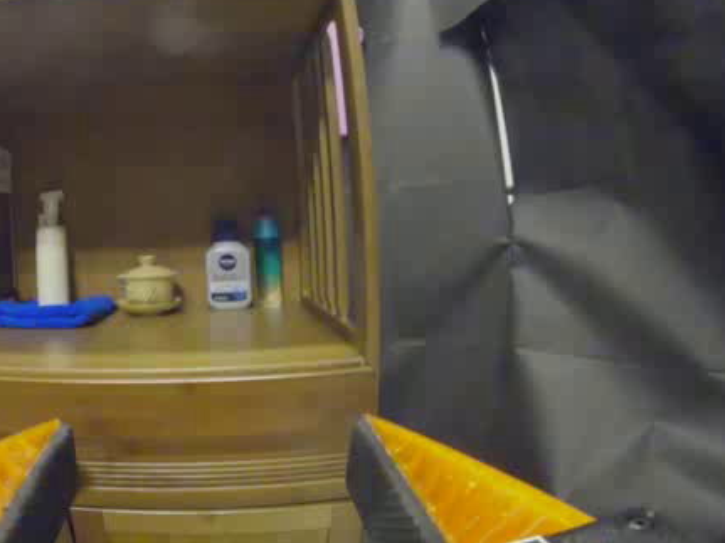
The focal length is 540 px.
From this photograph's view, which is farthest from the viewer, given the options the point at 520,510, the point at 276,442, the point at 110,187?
the point at 110,187

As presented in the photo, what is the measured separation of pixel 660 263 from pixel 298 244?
57.3 cm

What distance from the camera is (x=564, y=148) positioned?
3.054ft

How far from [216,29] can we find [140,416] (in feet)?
1.462

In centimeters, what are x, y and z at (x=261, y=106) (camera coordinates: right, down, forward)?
(-14.0, -27.4, 74.4)

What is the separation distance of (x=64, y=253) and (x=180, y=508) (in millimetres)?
450

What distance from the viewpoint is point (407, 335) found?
42.74 inches

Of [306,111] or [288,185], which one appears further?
[288,185]

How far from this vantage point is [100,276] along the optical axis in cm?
71.1

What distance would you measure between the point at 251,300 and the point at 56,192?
0.329 m

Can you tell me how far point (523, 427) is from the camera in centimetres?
95.7

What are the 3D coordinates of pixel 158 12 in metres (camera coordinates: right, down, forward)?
(-0.185, -0.286, 0.438)

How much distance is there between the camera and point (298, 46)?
588 mm

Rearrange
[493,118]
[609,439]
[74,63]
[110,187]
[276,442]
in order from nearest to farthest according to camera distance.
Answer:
[276,442] → [74,63] → [110,187] → [609,439] → [493,118]

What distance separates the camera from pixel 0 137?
2.115 ft

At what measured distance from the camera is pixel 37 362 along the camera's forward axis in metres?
0.418

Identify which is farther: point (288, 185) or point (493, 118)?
point (493, 118)

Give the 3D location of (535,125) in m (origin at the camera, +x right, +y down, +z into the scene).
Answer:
(0.353, -0.310, 0.989)

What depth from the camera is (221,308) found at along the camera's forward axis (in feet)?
2.371

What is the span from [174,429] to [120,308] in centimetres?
33.0

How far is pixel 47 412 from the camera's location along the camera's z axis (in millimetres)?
379

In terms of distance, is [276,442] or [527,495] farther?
[276,442]

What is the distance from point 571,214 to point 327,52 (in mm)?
606
